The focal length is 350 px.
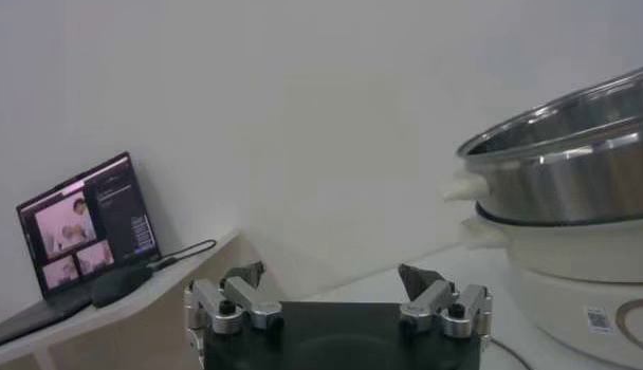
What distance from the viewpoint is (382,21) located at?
0.659m

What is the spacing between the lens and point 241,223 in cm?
78.1

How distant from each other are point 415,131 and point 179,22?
1.793ft

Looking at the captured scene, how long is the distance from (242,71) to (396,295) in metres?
0.537

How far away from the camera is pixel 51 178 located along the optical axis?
858mm

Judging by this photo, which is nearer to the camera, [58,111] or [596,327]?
[596,327]

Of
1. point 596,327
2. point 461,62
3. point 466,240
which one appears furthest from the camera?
point 461,62

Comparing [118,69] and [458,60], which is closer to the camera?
[458,60]

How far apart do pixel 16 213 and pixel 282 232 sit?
0.724 meters

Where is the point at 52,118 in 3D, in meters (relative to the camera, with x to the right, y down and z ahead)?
(-0.654, -0.160, 0.831)

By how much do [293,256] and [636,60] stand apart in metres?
0.724

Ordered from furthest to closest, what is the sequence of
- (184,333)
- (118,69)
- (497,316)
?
(184,333) → (118,69) → (497,316)

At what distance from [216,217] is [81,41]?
0.507m

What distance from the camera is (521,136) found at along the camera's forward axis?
47.2 centimetres

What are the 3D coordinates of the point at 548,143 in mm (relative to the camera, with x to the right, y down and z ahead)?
(189, -35, 289)

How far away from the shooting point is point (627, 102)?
43.1cm

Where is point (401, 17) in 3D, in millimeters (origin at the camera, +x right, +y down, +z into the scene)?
(150, -315, 652)

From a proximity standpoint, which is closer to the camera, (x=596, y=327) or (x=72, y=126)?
(x=596, y=327)

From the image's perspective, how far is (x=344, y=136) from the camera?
70.9 cm

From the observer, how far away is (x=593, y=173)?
0.271 meters

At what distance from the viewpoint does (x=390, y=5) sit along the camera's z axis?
0.652m

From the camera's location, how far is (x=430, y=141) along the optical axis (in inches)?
26.71

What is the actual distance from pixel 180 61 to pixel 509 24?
65.6 centimetres
